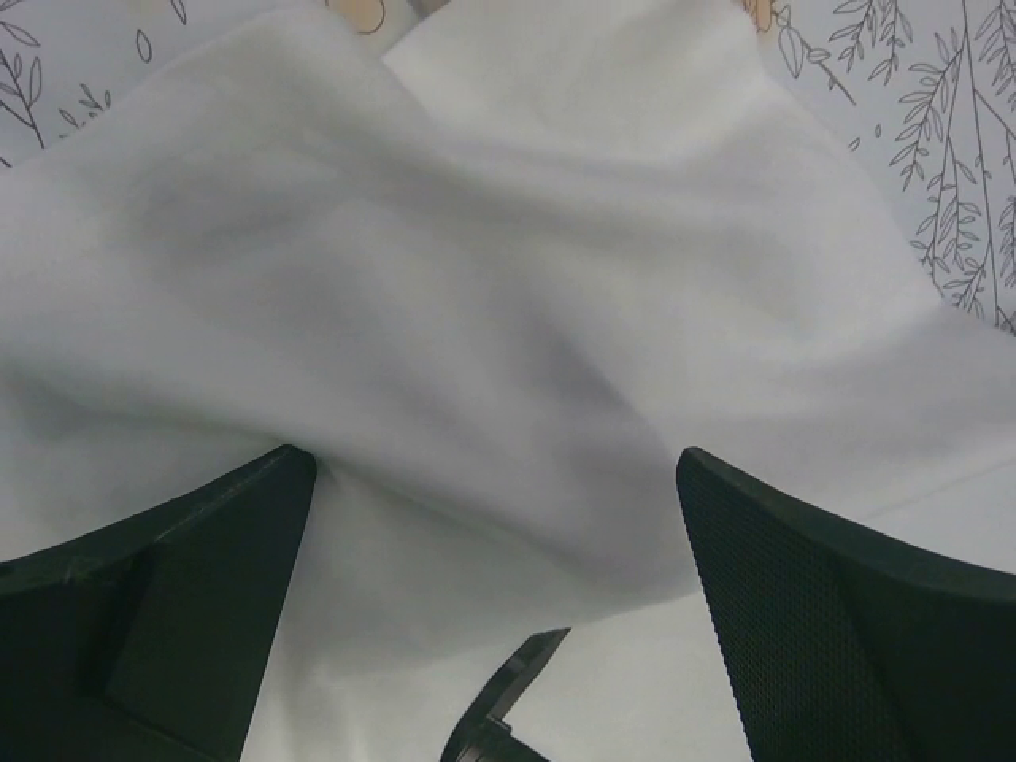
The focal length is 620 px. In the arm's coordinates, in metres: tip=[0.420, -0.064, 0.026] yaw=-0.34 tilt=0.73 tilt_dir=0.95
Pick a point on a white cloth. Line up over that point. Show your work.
White cloth: pixel (496, 308)
Where the gripper would land: (485, 456)
Gap right in the picture ≈ 0.004 m
Gap up in the picture ≈ 0.036 m
Picture right, in the arm's axes = (cos(yaw), sin(yaw)) = (cos(-0.34), sin(-0.34)) = (0.943, -0.333)
Picture up, in the arm's axes = (-sin(yaw), cos(yaw)) = (0.333, 0.943)
Move = gap right * picture right + gap up * picture up = 0.004 * (0.943, -0.333) + 0.036 * (0.333, 0.943) = (0.016, 0.033) m
New position = tip + move = (0.420, -0.064) + (0.016, 0.033) = (0.436, -0.031) m
Distance to move = sqrt(0.016^2 + 0.033^2) = 0.037 m
Lined up already (within 0.02 m)? 0.037 >= 0.02, so no
